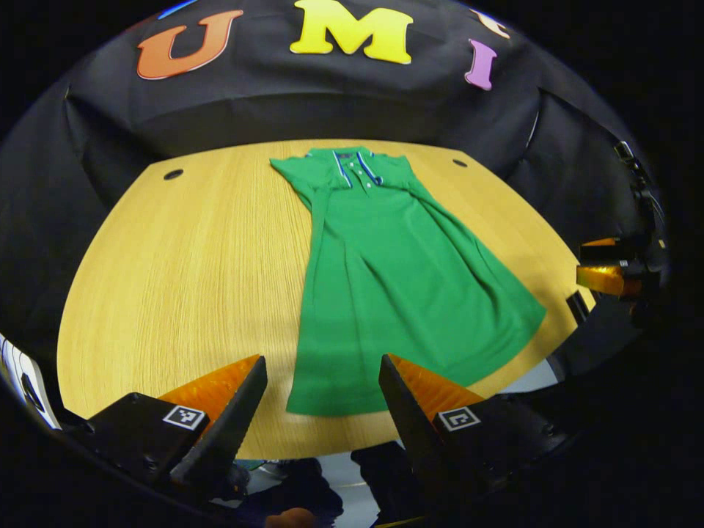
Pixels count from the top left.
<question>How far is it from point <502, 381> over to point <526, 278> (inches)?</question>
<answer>Roughly 8.2 in.</answer>
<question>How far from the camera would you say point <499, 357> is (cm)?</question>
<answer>It's about 21.6 cm away.</answer>
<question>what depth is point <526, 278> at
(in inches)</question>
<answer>Point <526, 278> sits about 12.4 in away.</answer>
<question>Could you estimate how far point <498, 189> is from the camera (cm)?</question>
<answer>54.6 cm or so.</answer>
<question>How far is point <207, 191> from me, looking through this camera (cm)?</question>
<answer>Around 37.1 cm.</answer>
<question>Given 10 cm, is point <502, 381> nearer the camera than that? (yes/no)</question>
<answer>No</answer>
